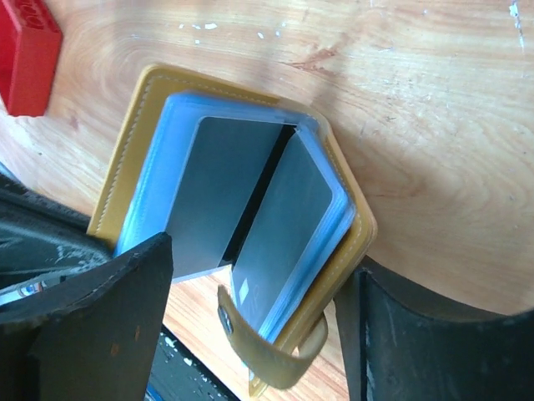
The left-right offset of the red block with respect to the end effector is nineteen centimetres left.
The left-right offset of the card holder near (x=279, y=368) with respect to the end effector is one centimetre right.
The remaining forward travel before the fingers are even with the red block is twenty-two centimetres.
